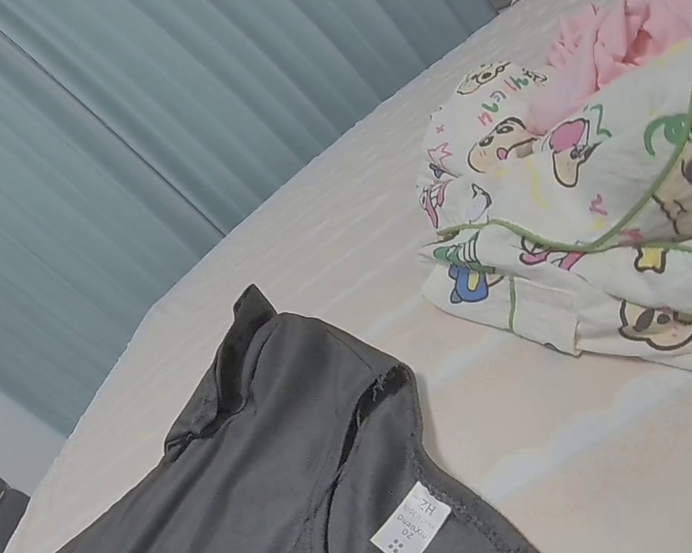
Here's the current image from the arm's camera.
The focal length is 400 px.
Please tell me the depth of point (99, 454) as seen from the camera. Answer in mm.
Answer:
500 millimeters or so.
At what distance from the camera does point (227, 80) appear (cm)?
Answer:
About 140.9 centimeters.
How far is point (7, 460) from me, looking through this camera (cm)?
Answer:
Close to 158.4 centimeters.
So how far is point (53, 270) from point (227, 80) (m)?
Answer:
Estimated: 1.158 meters.
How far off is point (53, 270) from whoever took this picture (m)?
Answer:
About 1.624 meters from the camera.
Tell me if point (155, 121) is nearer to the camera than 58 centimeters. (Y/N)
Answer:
N
